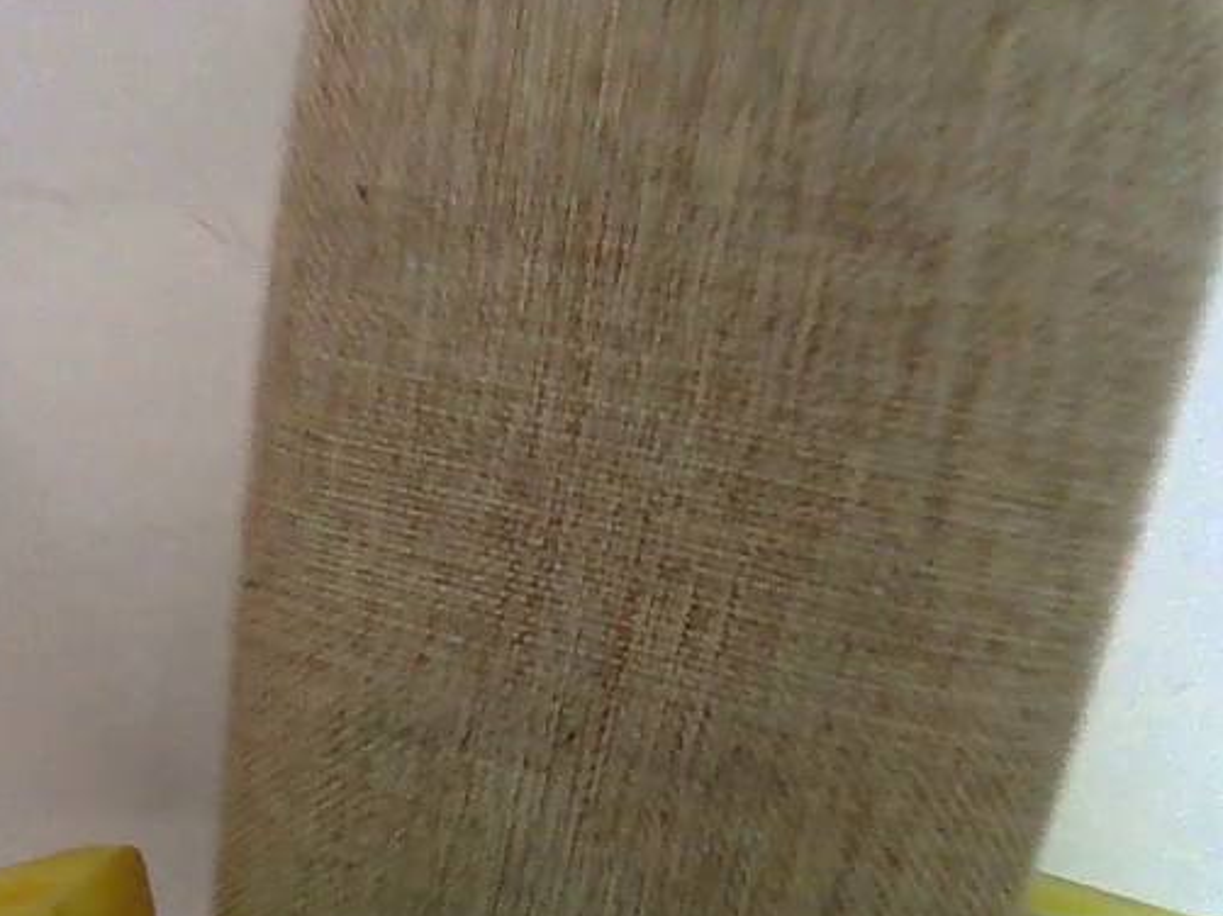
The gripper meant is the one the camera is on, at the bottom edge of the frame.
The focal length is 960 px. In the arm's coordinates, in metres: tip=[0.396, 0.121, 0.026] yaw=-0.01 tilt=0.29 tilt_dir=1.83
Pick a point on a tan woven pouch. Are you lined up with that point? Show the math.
Tan woven pouch: pixel (590, 866)
Spot straight below the gripper: (532, 897)
Gap right in the picture ≈ 0.006 m
Gap up in the picture ≈ 0.015 m
Picture right, in the arm's axes = (cos(yaw), sin(yaw)) = (cos(-0.01), sin(-0.01)) = (1.000, -0.010)
Picture up, in the arm's axes = (-sin(yaw), cos(yaw)) = (0.010, 1.000)
Move = gap right · picture right + gap up · picture up = 0.006 · (1.000, -0.010) + 0.015 · (0.010, 1.000) = (0.006, 0.015) m
New position = tip + move = (0.396, 0.121) + (0.006, 0.015) = (0.402, 0.136) m
Length of the move = √(0.006² + 0.015²) = 0.016 m
Lined up (within 0.02 m)? 0.016 < 0.02, so yes
